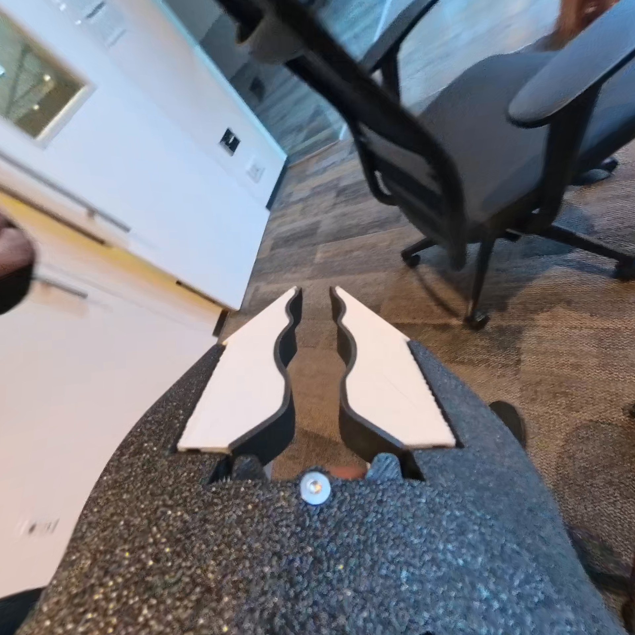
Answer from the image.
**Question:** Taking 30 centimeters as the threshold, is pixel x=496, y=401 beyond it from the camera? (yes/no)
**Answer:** yes

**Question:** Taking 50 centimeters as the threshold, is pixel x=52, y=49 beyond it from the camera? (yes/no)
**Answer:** yes

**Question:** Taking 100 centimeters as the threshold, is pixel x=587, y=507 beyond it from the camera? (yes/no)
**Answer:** no

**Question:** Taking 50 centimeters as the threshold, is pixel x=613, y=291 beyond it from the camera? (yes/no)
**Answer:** yes

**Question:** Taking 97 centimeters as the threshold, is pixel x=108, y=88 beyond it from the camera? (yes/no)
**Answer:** yes

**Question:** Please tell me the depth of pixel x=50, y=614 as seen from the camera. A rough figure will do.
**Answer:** 4 centimeters

